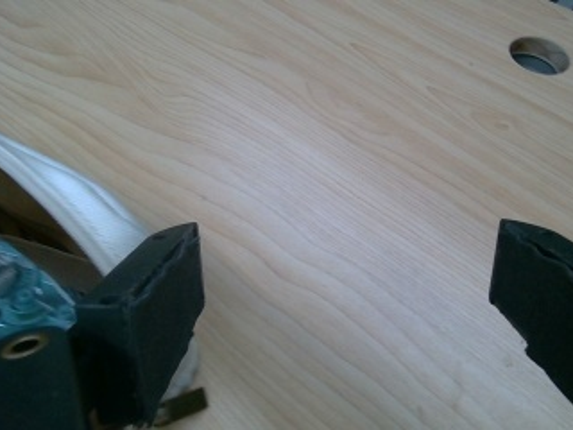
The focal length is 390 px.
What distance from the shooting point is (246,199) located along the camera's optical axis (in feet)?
0.790

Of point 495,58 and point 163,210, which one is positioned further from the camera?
point 495,58

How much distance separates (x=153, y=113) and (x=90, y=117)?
43 millimetres

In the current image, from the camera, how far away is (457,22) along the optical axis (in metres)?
0.333

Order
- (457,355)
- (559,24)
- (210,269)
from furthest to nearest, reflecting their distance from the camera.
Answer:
(559,24), (210,269), (457,355)

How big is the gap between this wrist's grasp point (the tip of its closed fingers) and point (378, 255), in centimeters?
11.5

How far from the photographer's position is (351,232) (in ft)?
0.747

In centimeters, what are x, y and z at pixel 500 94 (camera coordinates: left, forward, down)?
(-16.4, 28.6, -9.3)

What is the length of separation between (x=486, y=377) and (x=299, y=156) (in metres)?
0.165

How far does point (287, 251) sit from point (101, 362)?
0.160 meters

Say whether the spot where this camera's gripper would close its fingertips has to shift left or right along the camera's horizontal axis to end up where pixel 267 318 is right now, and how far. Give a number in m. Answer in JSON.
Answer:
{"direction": "left", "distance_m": 0.026}

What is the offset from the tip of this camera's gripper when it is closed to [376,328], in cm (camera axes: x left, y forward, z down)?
(-3.0, 8.7, 5.2)

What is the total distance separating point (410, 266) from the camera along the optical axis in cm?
21.5

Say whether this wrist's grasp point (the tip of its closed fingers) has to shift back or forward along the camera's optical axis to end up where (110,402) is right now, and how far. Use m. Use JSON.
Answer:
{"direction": "back", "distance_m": 0.045}

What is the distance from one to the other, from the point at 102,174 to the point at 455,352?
23.1 cm

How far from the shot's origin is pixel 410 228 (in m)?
0.227

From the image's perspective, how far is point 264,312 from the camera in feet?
0.672

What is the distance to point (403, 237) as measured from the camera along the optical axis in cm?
22.5

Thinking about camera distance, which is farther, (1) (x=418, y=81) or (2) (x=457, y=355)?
(1) (x=418, y=81)

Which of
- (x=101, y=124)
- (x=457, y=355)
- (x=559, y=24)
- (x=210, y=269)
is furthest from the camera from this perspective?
(x=559, y=24)

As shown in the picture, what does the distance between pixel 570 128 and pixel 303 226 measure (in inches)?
8.29

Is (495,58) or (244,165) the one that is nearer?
(244,165)

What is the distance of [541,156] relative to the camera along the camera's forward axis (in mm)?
253

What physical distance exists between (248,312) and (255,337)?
0.54 inches

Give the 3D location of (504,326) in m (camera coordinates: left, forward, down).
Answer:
(-0.114, 0.196, 0.059)

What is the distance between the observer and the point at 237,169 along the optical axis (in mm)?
254

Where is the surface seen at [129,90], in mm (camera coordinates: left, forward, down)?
(114, 294, -91)
